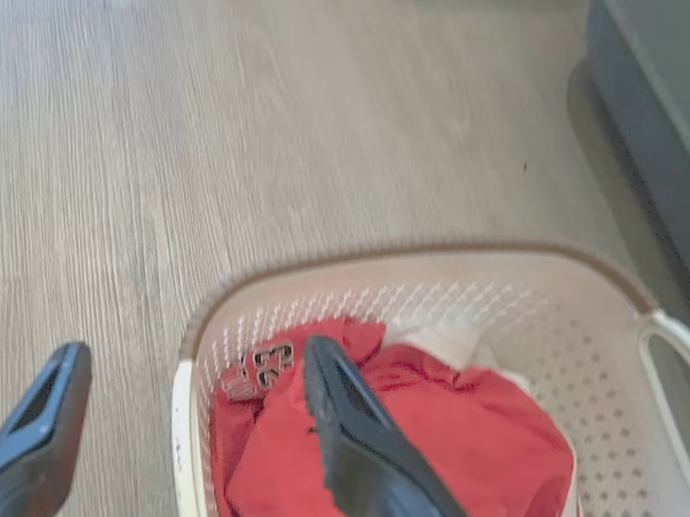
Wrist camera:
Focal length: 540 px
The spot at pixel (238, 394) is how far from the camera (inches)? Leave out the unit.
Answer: 15
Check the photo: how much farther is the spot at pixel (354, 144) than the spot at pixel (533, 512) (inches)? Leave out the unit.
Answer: 7
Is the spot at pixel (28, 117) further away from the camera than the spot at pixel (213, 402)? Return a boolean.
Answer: True
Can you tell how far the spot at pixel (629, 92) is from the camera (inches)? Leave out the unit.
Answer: 21
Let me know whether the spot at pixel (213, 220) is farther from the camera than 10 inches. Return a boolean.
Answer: True
